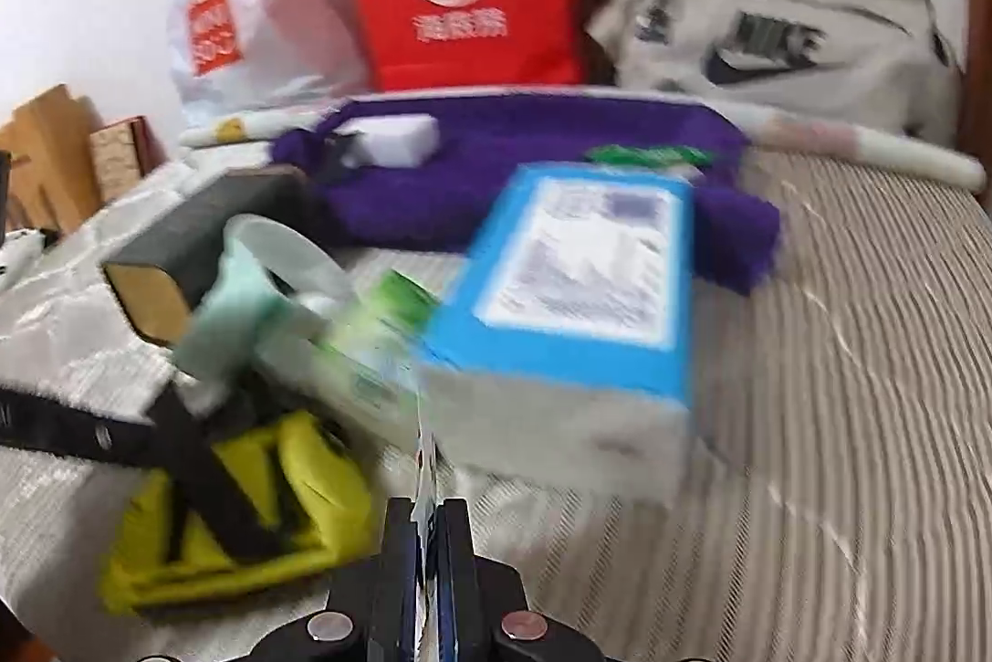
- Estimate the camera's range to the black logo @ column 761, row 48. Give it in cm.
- 36 centimeters
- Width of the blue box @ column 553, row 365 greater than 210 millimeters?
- No
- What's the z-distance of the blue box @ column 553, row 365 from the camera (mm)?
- 168 millimeters
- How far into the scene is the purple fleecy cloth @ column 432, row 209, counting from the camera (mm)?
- 322 millimeters
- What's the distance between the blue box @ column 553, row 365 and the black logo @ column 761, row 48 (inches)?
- 17 inches
